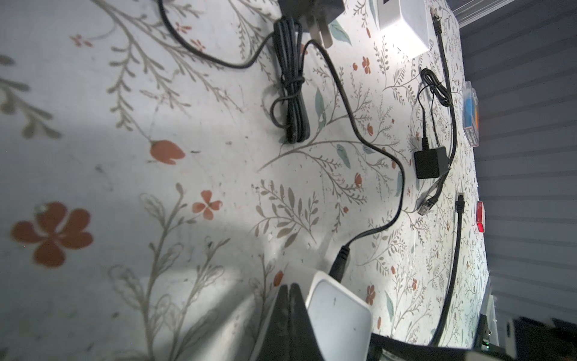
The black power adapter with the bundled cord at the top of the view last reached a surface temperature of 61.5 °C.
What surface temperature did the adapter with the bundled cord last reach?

61.5 °C

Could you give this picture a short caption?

Cables and adapters on a floral tablecloth

The point at x=244, y=248 from the point at x=337, y=315, distance? Reply in plain English.

That's roughly 2.4in.

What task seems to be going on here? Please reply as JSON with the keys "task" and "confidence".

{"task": "handling or plugging in a cable on a white box-shaped device", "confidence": "medium"}

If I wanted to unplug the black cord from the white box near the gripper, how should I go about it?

Steady the box, pull the plug, not the cord

